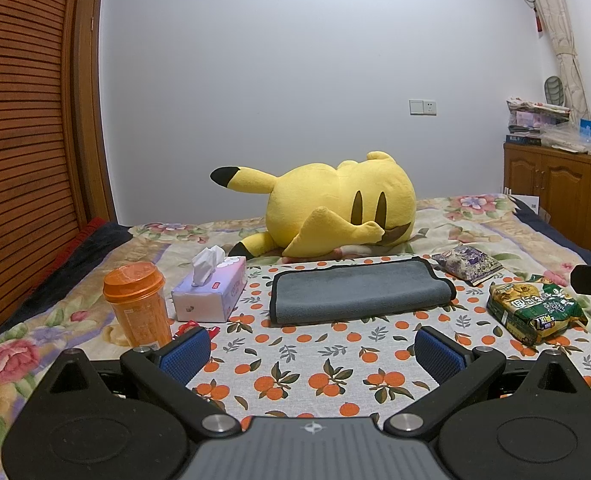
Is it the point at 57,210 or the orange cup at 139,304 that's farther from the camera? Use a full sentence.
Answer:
Seen from the camera, of the point at 57,210 and the orange cup at 139,304 the further one is the point at 57,210.
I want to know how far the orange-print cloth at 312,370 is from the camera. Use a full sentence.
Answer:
The orange-print cloth at 312,370 lies at roughly 14.7 in from the camera.
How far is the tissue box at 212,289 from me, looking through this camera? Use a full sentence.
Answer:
The depth of the tissue box at 212,289 is 19.3 in.
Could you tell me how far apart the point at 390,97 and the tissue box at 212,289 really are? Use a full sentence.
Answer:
Between the point at 390,97 and the tissue box at 212,289, the distance is 65.8 in.
